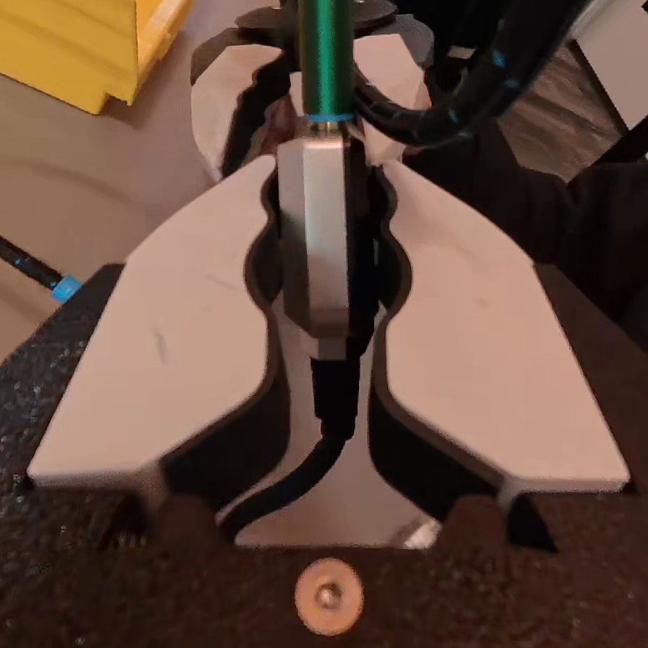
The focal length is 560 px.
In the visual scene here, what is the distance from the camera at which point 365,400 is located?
1.125ft

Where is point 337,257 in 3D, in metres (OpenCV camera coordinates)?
(0.003, -0.014, 0.107)

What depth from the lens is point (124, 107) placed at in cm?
37.1

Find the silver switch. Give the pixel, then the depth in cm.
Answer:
(312,247), 10.7 cm

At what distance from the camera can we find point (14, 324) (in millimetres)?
275

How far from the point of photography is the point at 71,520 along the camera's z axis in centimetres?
6.4

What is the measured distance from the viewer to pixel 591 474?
6.7 cm

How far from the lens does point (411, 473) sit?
3.08 inches

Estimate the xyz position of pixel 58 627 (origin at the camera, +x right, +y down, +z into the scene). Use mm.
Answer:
(-22, 24, 53)

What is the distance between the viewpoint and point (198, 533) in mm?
62

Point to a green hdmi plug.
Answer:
[323,45]

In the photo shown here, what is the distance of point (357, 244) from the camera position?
11.0 cm

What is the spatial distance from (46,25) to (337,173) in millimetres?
291
